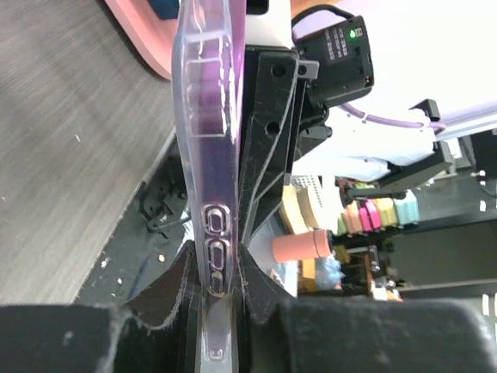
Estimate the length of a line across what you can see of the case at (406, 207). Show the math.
True size ≈ 27.9 cm
Edge pixels: (395, 210), (417, 205)
Size in pixels = √((417 − 395)² + (210 − 205)²) = 23 px
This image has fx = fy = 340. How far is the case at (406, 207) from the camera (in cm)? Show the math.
Distance from the camera = focal length × true size ÷ size in pixels = 340 × 27.9 ÷ 23 = 412.4 cm
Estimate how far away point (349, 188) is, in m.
1.41
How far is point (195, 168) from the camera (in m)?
0.09
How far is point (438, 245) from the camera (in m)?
4.22
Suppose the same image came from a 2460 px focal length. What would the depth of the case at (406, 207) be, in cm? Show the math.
Distance from the camera = focal length × true size ÷ size in pixels = 2460 × 27.9 ÷ 23 = 2984.1 cm
